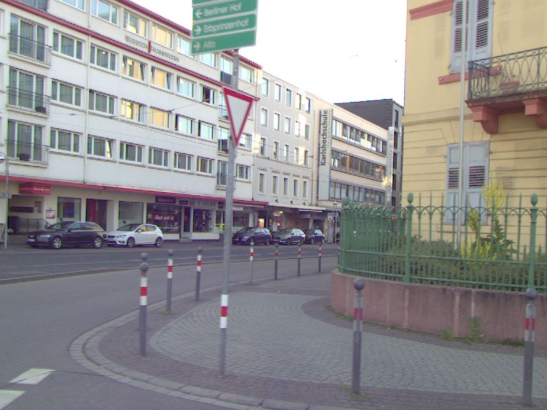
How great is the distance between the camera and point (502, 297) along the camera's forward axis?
774 cm

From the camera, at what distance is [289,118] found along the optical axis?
205ft

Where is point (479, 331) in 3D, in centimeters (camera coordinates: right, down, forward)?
(265, 157, 776)

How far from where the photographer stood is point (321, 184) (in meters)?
67.4

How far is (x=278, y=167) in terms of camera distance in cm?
6025

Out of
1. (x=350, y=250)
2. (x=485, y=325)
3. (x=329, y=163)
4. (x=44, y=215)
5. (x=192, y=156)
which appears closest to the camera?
(x=485, y=325)

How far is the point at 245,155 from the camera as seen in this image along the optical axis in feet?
179

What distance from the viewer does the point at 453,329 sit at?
7.91 meters

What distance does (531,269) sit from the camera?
26.6ft

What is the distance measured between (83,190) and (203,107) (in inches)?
592

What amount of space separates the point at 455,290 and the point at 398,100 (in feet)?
32.1

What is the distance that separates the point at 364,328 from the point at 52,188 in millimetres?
30267

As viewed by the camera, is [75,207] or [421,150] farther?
[75,207]

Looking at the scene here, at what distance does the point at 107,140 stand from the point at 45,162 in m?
5.97

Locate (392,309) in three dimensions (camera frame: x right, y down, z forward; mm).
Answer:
(1668, 1429, 8424)

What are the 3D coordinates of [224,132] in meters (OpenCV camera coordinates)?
(-0.47, -0.65, 5.46)

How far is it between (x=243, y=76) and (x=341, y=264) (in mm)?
4958

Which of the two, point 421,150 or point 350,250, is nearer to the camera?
point 350,250

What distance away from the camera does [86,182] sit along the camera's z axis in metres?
34.6

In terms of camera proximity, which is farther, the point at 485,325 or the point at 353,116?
the point at 353,116

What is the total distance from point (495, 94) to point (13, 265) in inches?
506

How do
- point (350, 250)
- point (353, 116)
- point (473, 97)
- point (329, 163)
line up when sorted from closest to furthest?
1. point (350, 250)
2. point (473, 97)
3. point (329, 163)
4. point (353, 116)

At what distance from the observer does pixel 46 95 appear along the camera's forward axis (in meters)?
33.9
